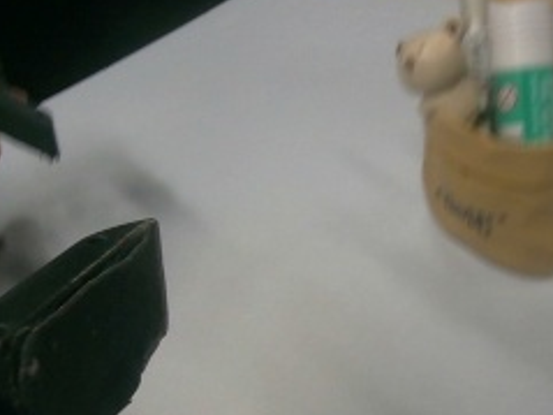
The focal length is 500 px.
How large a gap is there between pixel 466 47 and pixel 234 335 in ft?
0.541

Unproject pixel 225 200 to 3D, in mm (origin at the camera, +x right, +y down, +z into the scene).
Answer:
(-30, -4, 325)

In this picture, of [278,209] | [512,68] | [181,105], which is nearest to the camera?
[512,68]

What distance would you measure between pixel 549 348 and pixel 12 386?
7.39 inches

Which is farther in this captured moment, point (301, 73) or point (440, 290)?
point (301, 73)

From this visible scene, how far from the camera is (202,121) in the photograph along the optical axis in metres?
0.407

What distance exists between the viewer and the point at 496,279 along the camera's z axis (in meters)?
0.214

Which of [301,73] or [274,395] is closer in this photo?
[274,395]

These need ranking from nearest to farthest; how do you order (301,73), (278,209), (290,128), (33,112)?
(33,112)
(278,209)
(290,128)
(301,73)

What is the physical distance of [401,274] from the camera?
0.236 metres

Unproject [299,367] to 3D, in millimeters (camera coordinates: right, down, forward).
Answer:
(11, 70, 221)

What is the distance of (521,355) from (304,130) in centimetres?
21.3

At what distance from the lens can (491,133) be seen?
8.00 inches

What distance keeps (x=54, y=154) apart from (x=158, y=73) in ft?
0.805

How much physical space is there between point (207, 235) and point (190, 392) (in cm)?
9.9

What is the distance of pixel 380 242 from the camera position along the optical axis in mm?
255

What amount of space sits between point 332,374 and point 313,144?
0.167 m

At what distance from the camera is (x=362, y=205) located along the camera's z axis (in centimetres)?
27.9

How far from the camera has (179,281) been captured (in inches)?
11.29

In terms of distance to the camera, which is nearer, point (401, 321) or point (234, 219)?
point (401, 321)

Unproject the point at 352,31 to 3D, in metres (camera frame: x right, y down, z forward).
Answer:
(0.067, -0.154, 0.436)

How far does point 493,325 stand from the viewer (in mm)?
200

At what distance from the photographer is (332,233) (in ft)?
0.893
